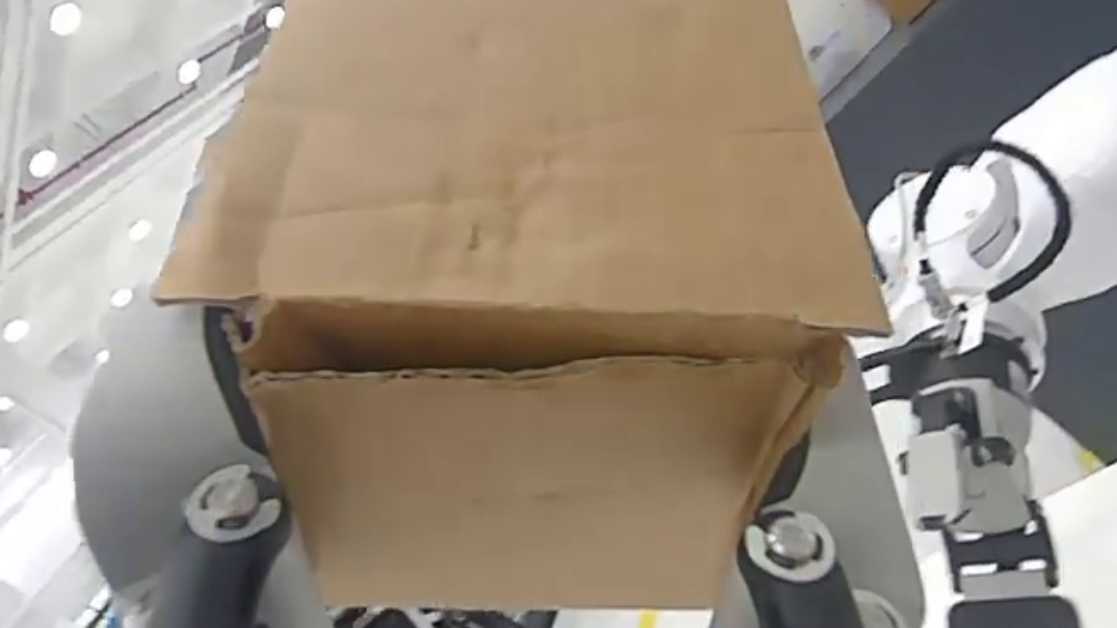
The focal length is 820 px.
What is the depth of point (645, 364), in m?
0.103
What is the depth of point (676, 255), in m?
0.100
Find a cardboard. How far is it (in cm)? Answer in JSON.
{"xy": [539, 234], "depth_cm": 10.2}
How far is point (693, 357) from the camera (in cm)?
10.4
